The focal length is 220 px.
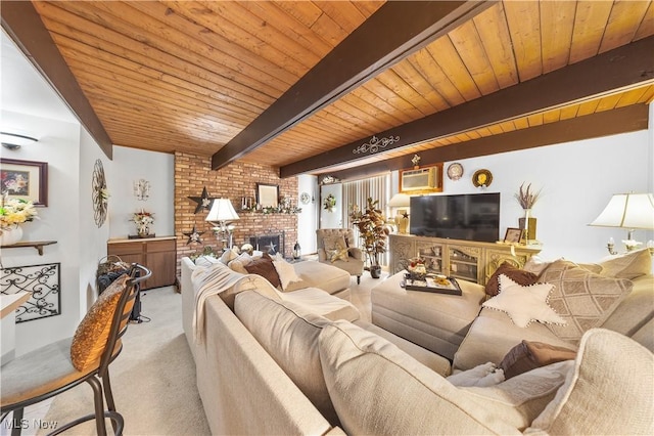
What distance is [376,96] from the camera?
2098 mm

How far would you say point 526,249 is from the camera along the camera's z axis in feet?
9.37

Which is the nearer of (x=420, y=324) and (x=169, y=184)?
(x=420, y=324)

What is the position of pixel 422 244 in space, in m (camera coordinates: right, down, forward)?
(1.67, 0.45, 3.81)

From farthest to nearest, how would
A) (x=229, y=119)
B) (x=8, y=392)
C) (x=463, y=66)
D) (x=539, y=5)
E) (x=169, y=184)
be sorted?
1. (x=169, y=184)
2. (x=229, y=119)
3. (x=463, y=66)
4. (x=539, y=5)
5. (x=8, y=392)

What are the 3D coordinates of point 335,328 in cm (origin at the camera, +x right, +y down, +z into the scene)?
(3, 36, 72)

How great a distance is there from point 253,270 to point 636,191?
4.21m

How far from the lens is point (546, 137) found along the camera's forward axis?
9.00 feet

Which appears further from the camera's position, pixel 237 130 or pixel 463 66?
pixel 237 130

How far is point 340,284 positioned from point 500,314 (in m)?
1.63

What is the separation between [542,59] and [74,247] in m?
4.21

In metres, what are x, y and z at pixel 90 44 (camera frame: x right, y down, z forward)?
(-1.52, -1.12, 1.41)

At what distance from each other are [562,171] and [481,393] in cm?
370

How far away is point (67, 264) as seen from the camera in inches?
81.0

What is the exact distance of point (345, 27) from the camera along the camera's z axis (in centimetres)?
129

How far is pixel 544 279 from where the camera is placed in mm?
1764

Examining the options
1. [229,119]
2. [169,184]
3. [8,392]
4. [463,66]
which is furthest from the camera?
[169,184]

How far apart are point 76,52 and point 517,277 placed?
3.74m

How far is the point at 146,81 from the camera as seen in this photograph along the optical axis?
70.8 inches

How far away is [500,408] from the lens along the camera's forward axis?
51 centimetres

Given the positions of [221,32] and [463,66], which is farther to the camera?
[463,66]

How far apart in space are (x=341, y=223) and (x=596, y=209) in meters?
4.36

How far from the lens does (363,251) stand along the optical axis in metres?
4.72
